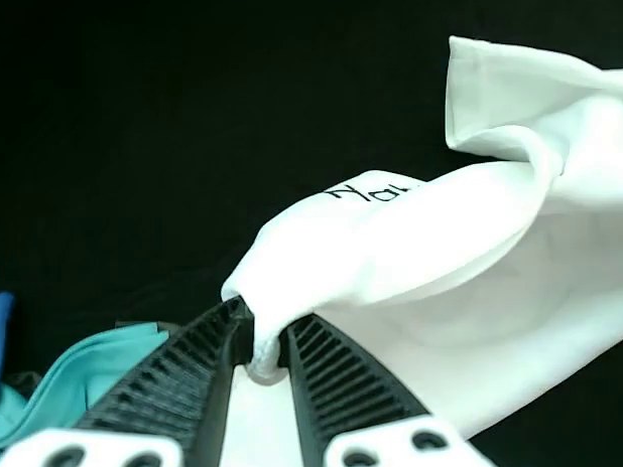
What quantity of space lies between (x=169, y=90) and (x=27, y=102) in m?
0.116

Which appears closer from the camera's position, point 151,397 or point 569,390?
point 151,397

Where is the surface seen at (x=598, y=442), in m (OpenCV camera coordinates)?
(0.144, 0.105, 0.234)

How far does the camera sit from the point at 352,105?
10.98 inches

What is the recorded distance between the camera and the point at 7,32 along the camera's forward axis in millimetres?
345

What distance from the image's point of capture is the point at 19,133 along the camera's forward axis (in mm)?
333

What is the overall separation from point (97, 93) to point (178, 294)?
15.6cm

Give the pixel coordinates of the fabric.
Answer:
(443, 245)

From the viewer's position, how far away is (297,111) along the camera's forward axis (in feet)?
0.940

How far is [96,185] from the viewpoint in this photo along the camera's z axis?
1.030ft

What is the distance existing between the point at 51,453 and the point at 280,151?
0.768 ft

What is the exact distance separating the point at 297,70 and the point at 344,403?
243 mm

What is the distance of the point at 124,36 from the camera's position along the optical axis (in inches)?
12.61

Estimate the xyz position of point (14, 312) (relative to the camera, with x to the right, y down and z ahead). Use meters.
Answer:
(-0.207, 0.055, 0.317)

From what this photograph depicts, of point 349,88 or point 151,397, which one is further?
point 349,88

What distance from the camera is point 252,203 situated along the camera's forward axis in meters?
0.287

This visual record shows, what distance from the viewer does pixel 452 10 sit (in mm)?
272
